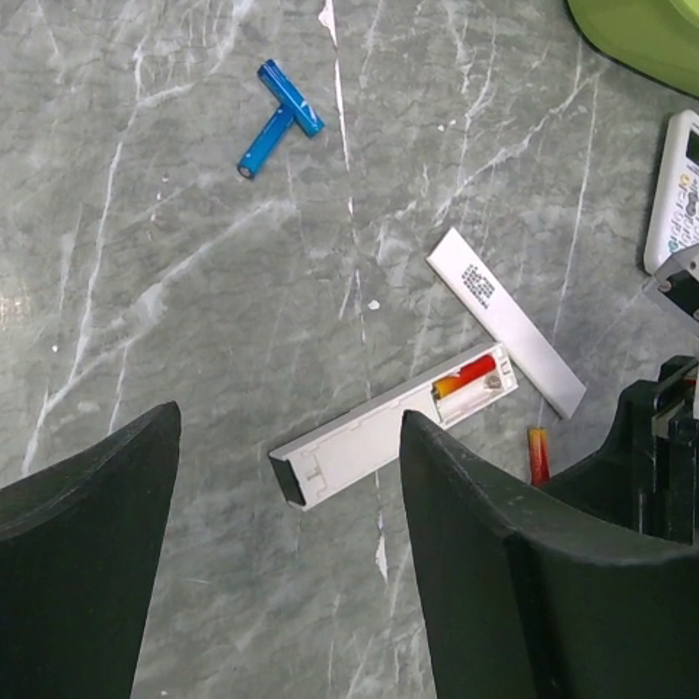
Operator: In the approach direction, what's the distance between the fingertips and the slim white remote control?
A) 44.8 cm
B) 30.9 cm
Robot: B) 30.9 cm
Operator: To center the gripper on the green tray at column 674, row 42, go left or right?
A) right
B) left
Robot: A) right
Operator: Left or right: where is the slim white remote control relative to the jaws?
A) right
B) left
Robot: A) right
Operator: How much reach is still needed along the approach axis to get level with the green tray?
A) 15.5 cm
B) 31.4 cm
C) 7.6 cm
D) 63.8 cm
Robot: B) 31.4 cm
